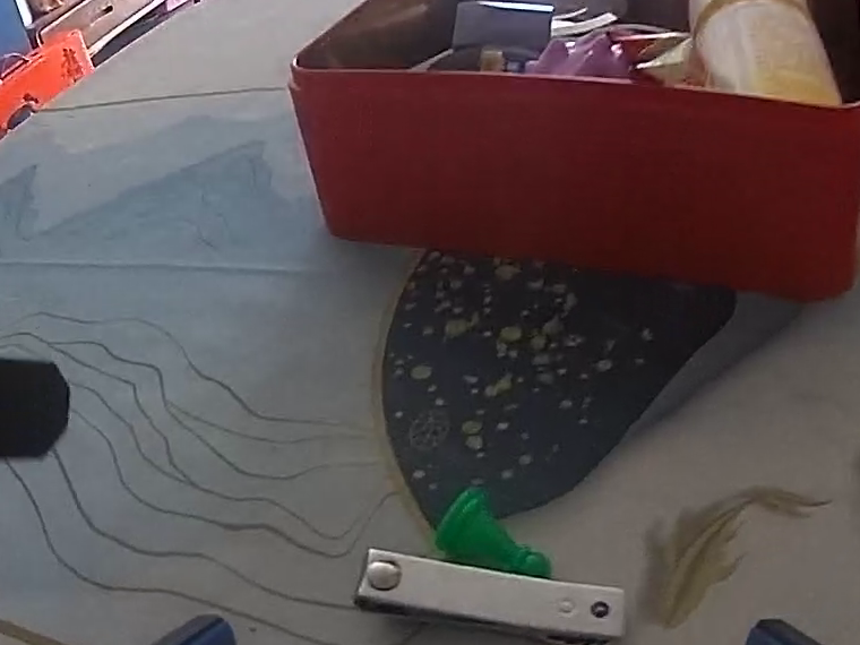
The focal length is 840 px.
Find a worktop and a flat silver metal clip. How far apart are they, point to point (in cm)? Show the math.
Worktop: at (60, 225), depth ≈ 32.8 cm
Flat silver metal clip: at (488, 598), depth ≈ 17.7 cm
Gap across the image ≈ 22.8 cm
Depth gap = 32.8 - 17.7 = 15.1 cm
Distance = √(gap across the image² + depth gap²) = √(22.8² + 15.1²) = 27.3 cm
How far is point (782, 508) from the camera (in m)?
0.194
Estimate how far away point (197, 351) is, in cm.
25.6
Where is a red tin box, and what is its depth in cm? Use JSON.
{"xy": [590, 185], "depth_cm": 23.7}
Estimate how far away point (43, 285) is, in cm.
29.8
